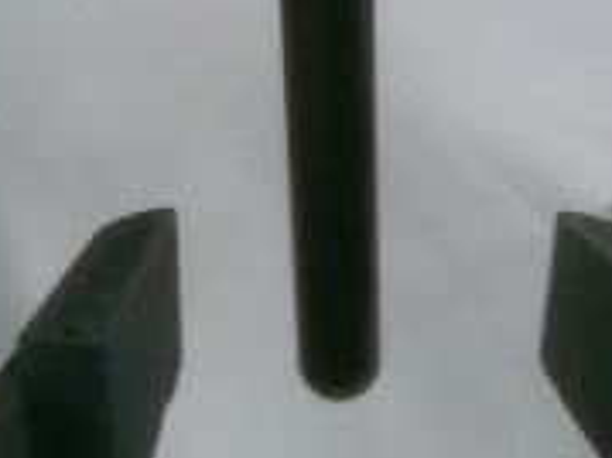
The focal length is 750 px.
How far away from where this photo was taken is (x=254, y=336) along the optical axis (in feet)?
0.766

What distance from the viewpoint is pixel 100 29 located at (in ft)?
1.201

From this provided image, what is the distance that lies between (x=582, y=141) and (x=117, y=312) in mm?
293

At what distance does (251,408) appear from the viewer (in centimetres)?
21.4

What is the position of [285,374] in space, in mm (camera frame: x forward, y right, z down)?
(224, -6, 43)

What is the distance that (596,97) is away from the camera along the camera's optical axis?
0.356m

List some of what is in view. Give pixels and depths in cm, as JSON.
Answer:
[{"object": "handle", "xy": [326, 111], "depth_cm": 7.8}]

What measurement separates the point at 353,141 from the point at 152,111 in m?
0.252

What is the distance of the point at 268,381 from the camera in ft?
0.725

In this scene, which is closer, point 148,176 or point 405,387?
point 405,387

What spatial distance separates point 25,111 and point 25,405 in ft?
0.885

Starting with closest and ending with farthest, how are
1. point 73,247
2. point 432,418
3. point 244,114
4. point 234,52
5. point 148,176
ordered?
point 432,418, point 73,247, point 148,176, point 244,114, point 234,52

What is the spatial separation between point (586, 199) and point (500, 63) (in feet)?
0.346

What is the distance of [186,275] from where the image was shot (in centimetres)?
25.0

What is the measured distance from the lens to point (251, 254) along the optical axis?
0.260 metres

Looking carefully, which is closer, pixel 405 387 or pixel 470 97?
pixel 405 387

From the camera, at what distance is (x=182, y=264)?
0.833 ft

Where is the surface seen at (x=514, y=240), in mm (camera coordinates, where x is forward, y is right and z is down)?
(275, 77, 4)
